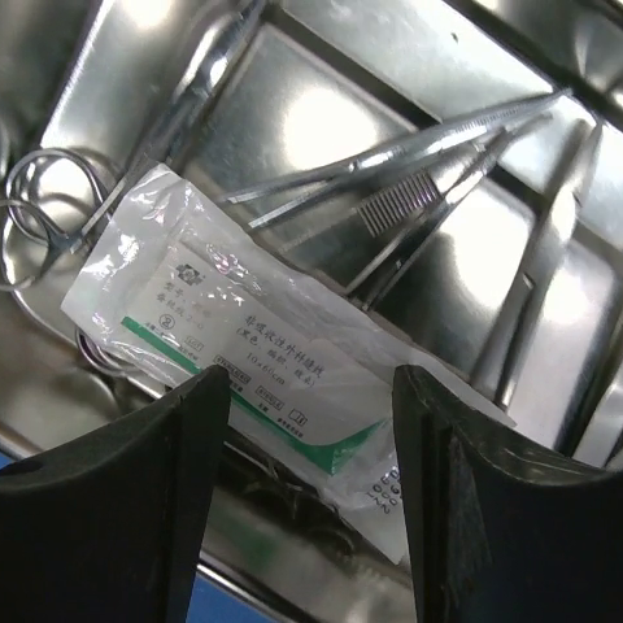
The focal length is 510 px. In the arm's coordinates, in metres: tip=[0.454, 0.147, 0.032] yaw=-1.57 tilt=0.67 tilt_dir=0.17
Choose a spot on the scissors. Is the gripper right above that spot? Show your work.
Scissors: at (190, 104)
Going straight down, the gripper lands at: (309, 373)
Gap right in the image: about -0.035 m
Gap up in the image: about 0.075 m
Image right, in the arm's axes = (cos(yaw), sin(yaw)) = (cos(-1.57), sin(-1.57)) = (0.001, -1.000)
Image up, in the arm's axes = (-sin(yaw), cos(yaw)) = (1.000, 0.001)
Move = gap right * image right + gap up * image up = -0.035 * (0.001, -1.000) + 0.075 * (1.000, 0.001) = (0.075, 0.035) m
Target = tip + move = (0.454, 0.147) + (0.075, 0.035) = (0.529, 0.182) m
Distance to move = sqrt(0.075^2 + 0.035^2) = 0.083 m
Lined up (within 0.02 m)? 0.083 >= 0.02, so no
